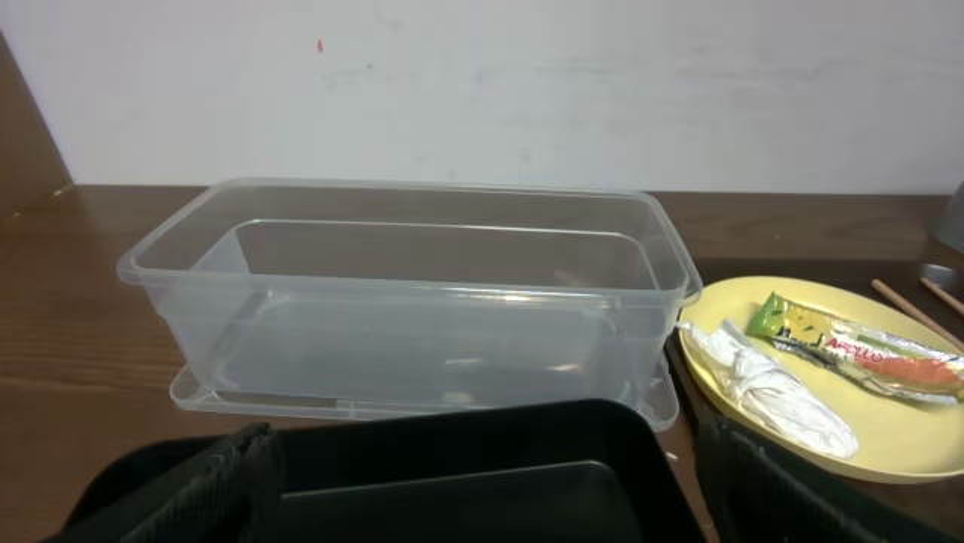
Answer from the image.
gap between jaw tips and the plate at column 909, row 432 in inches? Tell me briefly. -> My estimate: 12.8 inches.
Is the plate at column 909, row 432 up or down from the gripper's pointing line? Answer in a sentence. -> The gripper should go down.
